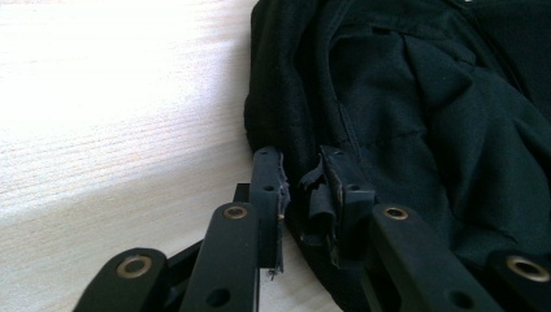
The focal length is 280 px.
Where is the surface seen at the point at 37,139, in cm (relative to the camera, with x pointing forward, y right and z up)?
(10.3, -8.8, 0.6)

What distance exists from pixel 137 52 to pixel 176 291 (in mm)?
109

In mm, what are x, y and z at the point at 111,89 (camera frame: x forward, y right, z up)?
(118, -69, 28)

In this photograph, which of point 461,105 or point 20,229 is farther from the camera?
point 461,105

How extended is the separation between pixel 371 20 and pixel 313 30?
8.6cm

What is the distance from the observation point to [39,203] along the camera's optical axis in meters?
0.099

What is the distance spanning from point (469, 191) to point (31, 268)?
21.9 centimetres

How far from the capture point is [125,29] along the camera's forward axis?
126 mm

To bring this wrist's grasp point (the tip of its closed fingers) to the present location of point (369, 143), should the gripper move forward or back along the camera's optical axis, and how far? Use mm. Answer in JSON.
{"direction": "forward", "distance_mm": 47}

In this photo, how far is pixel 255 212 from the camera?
0.072 metres

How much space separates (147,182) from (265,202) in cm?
6.3

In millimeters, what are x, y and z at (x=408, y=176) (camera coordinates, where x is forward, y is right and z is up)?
(161, 76, -11)

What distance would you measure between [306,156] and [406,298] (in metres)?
0.058

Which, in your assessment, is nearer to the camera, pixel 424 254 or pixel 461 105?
pixel 424 254

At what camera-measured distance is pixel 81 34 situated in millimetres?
118

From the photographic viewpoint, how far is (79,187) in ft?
0.346

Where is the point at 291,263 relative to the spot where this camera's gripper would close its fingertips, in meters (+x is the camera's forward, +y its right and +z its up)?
(0.022, -0.002, -0.044)

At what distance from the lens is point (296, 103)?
0.335 feet

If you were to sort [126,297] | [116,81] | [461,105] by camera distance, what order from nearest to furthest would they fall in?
[126,297] < [116,81] < [461,105]

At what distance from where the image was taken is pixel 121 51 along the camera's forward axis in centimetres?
12.3

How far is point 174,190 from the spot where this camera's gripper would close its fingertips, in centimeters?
5.3

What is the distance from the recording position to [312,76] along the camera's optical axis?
118 mm

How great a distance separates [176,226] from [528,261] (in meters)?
0.111

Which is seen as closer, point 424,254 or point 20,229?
point 424,254

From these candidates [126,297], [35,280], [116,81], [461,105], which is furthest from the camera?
[461,105]

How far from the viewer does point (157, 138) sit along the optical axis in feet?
0.400

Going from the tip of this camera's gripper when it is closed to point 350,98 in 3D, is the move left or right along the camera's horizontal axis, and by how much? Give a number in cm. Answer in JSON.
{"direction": "right", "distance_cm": 3.3}
